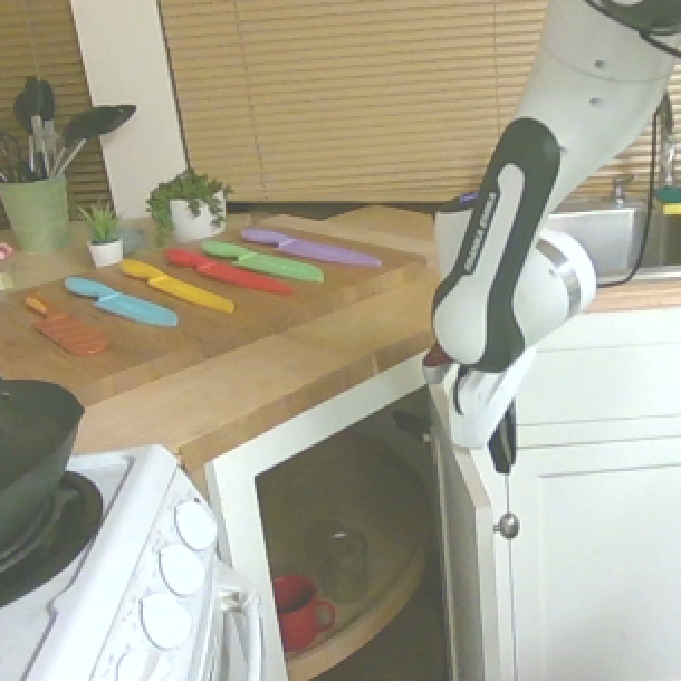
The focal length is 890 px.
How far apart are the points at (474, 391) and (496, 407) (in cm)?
6.8
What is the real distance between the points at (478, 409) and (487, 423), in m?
0.033
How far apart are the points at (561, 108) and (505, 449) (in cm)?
47.1
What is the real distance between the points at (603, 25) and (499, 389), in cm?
45.3
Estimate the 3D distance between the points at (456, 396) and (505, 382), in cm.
10.4
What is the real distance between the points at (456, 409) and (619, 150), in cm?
33.4
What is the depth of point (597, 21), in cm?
65.3
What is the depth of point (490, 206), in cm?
75.3
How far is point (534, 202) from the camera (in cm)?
72.4
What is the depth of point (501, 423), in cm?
102.8
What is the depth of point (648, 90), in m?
0.691
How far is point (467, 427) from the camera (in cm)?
94.6
